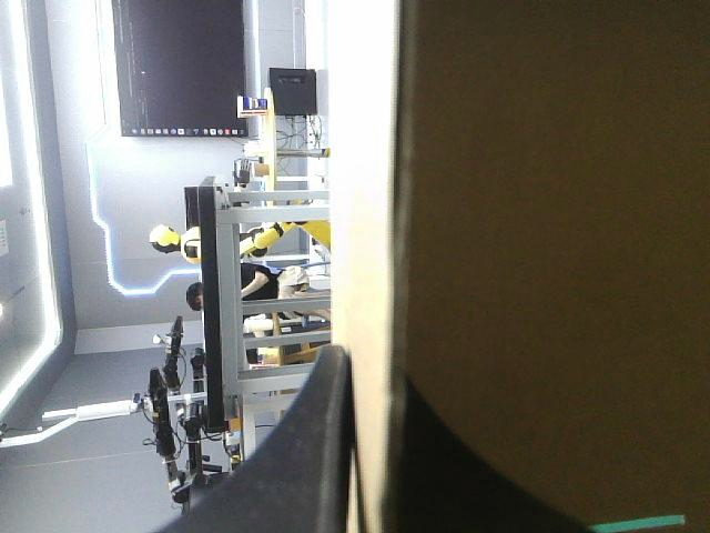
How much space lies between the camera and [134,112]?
16.201 feet

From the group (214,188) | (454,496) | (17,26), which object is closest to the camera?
(454,496)

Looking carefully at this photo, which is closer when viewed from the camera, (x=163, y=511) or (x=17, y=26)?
(x=163, y=511)

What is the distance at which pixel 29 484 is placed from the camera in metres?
3.36

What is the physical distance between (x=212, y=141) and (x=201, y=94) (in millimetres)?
423

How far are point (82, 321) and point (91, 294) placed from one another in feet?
0.94

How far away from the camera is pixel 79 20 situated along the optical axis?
4.78 meters

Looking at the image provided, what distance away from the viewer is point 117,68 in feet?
15.87

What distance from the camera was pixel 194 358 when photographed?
7.954 ft

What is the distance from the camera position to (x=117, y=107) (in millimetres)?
4955

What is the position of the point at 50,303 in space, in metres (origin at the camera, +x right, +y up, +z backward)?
(-2.669, -0.574, -4.932)

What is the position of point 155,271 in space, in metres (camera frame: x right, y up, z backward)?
(-1.888, -0.313, -5.348)

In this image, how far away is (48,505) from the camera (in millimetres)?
3208

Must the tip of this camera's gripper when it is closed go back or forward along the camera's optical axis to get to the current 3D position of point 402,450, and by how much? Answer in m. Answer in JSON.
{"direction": "back", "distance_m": 0.044}

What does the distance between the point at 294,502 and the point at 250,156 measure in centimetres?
359.9

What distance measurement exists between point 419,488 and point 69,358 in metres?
5.79

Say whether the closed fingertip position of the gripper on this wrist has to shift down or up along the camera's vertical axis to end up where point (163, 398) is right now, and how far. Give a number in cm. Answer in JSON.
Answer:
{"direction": "down", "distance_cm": 49.8}

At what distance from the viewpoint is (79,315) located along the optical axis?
5351 mm

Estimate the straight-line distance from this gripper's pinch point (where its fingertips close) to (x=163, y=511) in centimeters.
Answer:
356.3

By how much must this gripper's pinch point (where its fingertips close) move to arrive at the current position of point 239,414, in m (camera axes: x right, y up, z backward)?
(-0.368, -0.547, -1.694)

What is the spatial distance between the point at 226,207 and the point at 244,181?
6.256 ft

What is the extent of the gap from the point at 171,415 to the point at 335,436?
2.13 meters

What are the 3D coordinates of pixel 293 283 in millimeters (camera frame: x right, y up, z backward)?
(-393, -307, -3776)

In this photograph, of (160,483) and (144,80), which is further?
(144,80)

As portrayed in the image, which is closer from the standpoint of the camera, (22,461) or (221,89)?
(22,461)

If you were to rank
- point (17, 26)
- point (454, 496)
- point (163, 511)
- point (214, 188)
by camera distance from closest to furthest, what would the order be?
point (454, 496) < point (214, 188) < point (163, 511) < point (17, 26)

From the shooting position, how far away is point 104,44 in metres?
4.80
